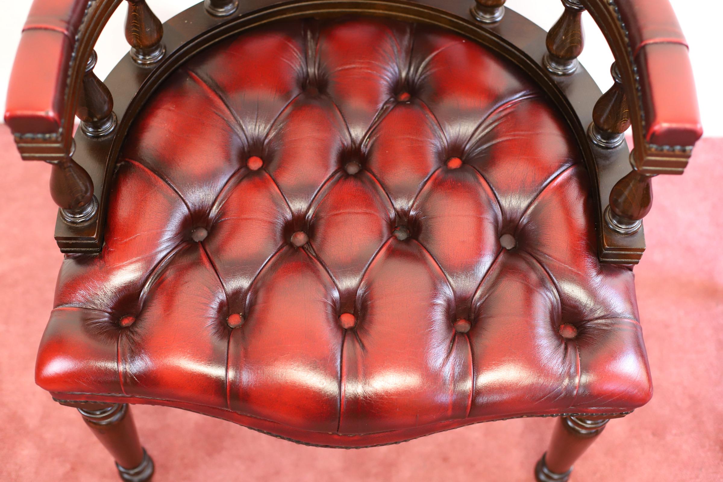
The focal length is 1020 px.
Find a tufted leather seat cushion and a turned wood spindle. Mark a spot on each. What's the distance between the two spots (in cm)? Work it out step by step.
Tufted leather seat cushion: pixel (349, 244), depth: about 97.7 cm
Turned wood spindle: pixel (95, 104), depth: about 96.9 cm
Difference in the image plane: about 27.7 cm
Depth difference = 97.7 - 96.9 = 0.8 cm
Distance = sqrt(difference in the image plane^2 + depth difference^2) = sqrt(27.7^2 + 0.8^2) = 27.7 cm
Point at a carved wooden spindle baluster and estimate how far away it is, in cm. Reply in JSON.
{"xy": [610, 115], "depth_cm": 98.0}
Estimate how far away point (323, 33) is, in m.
1.06
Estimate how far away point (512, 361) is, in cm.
94.0
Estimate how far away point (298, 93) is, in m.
1.04
